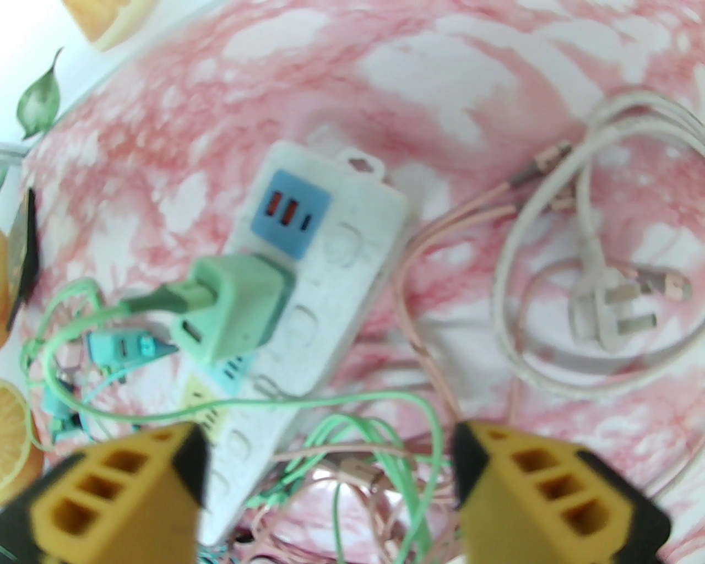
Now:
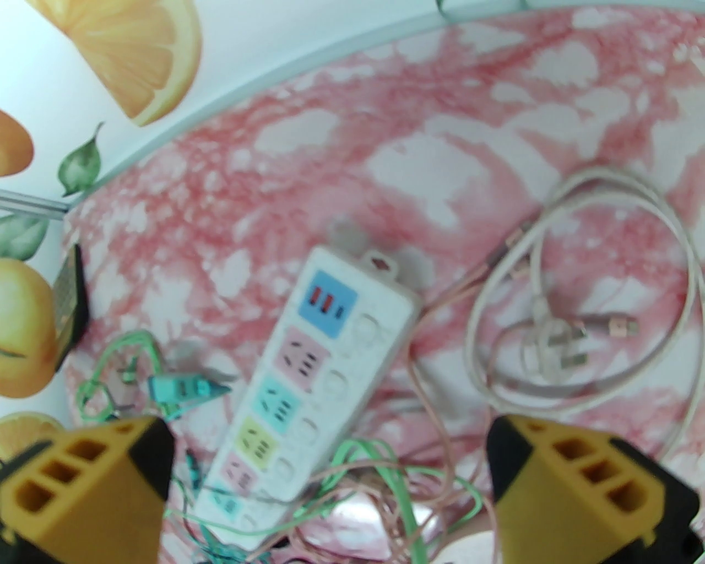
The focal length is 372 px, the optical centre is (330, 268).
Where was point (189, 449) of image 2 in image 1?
[136, 421]
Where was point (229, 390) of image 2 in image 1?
[177, 349]
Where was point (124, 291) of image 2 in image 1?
[71, 234]
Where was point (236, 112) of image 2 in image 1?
[206, 21]
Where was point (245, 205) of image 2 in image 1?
[206, 120]
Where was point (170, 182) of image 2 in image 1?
[125, 105]
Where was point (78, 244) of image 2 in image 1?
[32, 188]
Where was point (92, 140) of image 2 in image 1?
[50, 70]
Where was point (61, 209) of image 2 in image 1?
[22, 154]
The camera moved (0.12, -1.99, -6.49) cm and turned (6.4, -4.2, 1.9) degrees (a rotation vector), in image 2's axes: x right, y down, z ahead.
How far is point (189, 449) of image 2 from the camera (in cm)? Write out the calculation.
In image 1: (136, 421)
Lens distortion: too large to triangulate
Depth by eye ~ 33.4 cm
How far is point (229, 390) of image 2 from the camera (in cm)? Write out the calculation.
In image 1: (177, 349)
Lens distortion: too large to triangulate
Depth by eye ~ 30.0 cm
